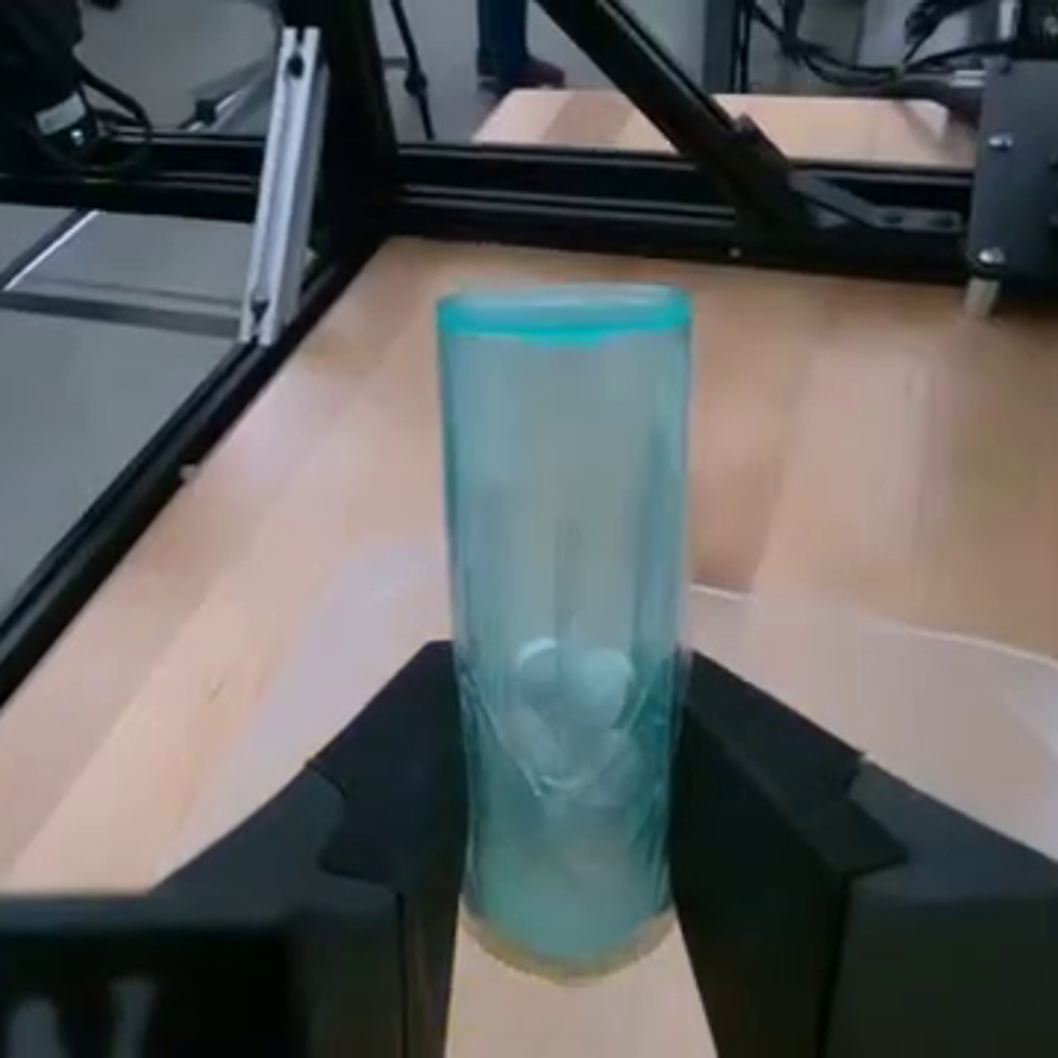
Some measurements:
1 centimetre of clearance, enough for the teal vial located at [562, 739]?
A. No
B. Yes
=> A
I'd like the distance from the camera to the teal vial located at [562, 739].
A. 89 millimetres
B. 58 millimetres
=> A
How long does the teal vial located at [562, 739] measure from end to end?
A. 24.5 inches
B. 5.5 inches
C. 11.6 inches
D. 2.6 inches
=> D
